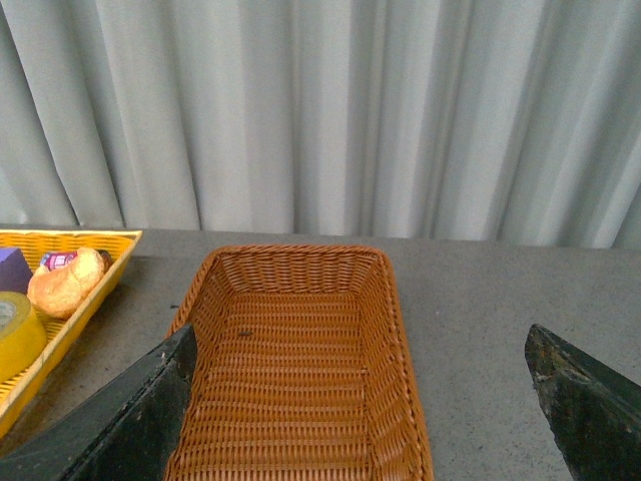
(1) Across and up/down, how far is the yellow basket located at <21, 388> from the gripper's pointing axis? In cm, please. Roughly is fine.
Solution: left by 28cm, down by 22cm
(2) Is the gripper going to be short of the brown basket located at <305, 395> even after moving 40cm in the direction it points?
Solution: no
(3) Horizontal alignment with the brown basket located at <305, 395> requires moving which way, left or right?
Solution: left
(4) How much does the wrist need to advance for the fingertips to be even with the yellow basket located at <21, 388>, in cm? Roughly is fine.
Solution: approx. 17cm
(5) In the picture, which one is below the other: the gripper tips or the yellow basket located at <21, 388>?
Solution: the yellow basket located at <21, 388>
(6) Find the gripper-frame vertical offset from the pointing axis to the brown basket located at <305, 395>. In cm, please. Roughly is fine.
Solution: down by 27cm
